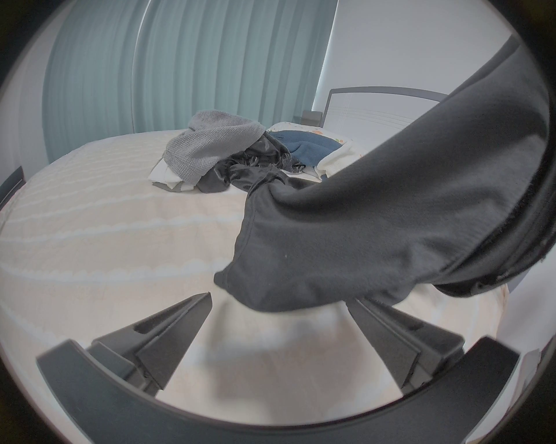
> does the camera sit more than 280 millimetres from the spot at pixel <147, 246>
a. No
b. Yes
a. No
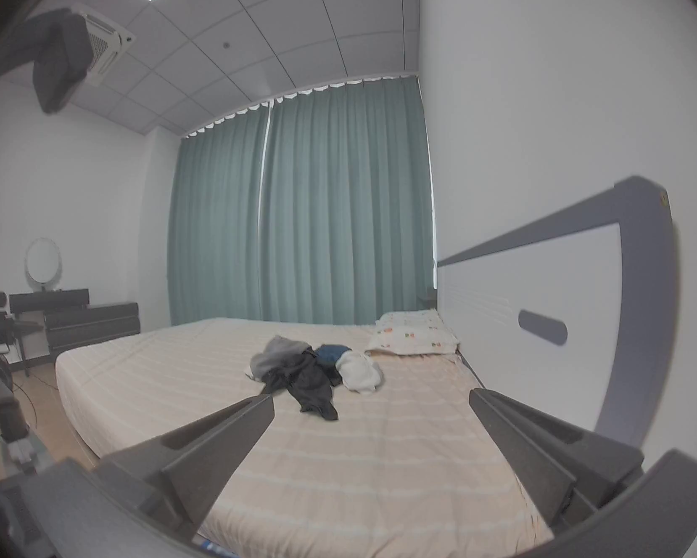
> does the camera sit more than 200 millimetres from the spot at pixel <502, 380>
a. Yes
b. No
a. Yes
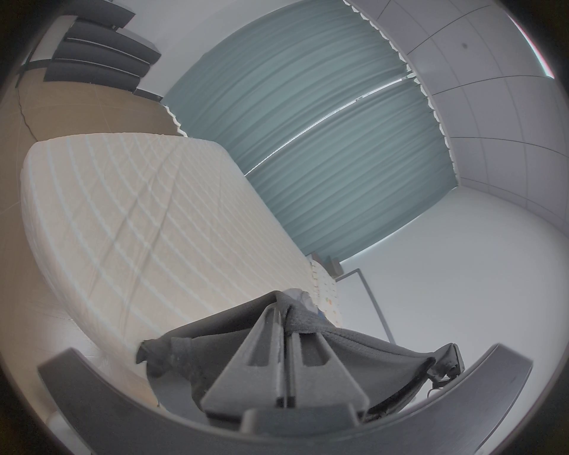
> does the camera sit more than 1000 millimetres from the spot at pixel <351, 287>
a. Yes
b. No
a. Yes
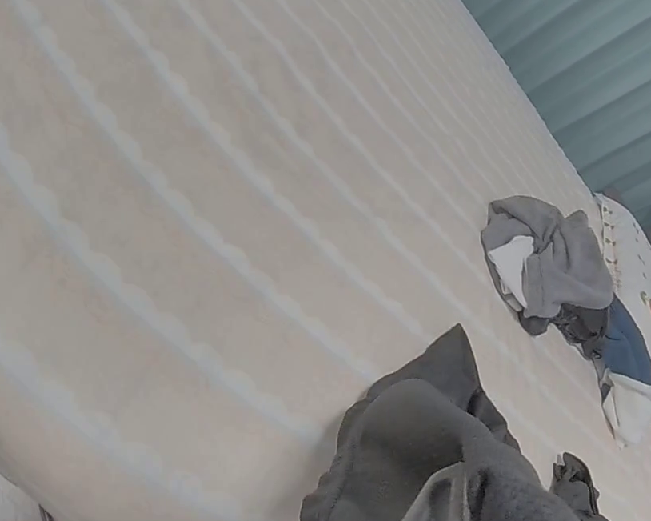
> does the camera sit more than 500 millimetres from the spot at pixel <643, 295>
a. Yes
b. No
a. Yes
